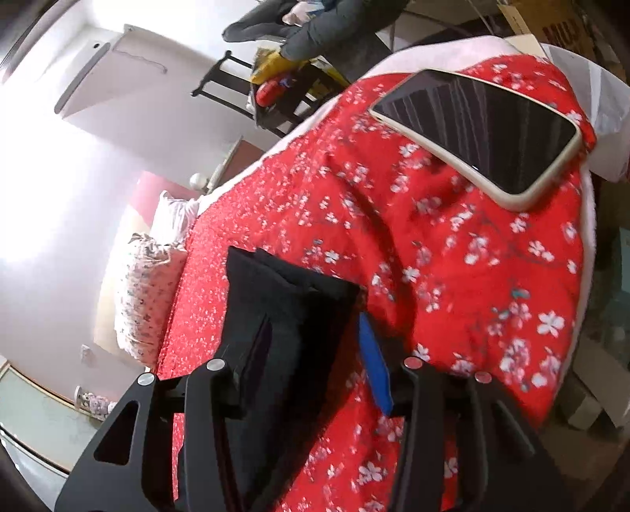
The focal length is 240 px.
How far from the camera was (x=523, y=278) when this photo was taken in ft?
0.22

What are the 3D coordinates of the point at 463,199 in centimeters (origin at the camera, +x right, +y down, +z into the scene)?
(7.3, -2.8, 10.1)

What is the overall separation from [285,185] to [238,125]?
1.88m

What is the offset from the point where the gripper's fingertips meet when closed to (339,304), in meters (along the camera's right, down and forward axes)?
(0.013, -0.010, 0.007)

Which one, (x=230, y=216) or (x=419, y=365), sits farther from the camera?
(x=230, y=216)

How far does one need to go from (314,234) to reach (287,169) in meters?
0.19

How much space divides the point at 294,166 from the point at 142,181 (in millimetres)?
1772

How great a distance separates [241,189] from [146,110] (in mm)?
1826

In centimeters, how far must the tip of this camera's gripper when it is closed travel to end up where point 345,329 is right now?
2.2

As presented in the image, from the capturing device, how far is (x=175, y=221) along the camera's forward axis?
139.9 cm

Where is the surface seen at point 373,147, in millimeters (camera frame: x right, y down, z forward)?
(42, -78, 156)

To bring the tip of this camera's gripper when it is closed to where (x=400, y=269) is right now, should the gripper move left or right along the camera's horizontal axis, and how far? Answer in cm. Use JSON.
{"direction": "right", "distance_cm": 4.6}

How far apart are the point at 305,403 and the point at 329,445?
0.03 m

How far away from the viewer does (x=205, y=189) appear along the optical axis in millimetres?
1628

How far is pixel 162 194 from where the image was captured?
1.49 m

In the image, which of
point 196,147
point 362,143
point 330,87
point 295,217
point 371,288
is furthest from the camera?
point 196,147

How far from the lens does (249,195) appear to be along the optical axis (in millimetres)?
459

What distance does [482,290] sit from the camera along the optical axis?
80mm

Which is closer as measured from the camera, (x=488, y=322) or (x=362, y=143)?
(x=488, y=322)

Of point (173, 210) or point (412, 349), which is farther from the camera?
point (173, 210)

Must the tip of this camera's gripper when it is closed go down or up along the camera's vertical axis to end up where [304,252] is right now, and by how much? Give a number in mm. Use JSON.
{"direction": "up", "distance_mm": 40}

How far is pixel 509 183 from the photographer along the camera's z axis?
7.4 centimetres

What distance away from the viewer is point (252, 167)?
637mm

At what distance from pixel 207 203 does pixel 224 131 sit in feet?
2.98

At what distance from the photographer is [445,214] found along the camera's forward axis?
0.358 ft

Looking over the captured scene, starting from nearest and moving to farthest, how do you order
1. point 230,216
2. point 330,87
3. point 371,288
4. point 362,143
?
point 371,288 < point 362,143 < point 230,216 < point 330,87

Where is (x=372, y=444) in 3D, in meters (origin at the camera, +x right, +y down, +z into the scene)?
(0.029, 0.092, 0.091)
